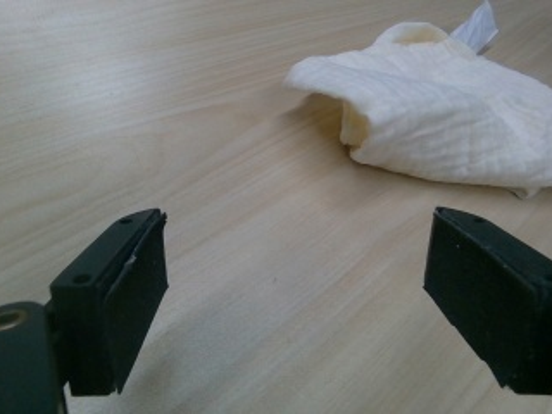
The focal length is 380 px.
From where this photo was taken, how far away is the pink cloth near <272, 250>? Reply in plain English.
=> There isn't a pink cloth in this view.
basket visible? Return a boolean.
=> False
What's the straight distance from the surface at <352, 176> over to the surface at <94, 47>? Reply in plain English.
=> Straight-line distance, the surface at <352, 176> to the surface at <94, 47>: 16.8 cm.
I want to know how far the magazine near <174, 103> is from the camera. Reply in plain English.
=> I'd need a view that shows the magazine, and this one doesn't.
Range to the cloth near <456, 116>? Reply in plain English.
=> The range from the camera to the cloth near <456, 116> is 19.0 cm.
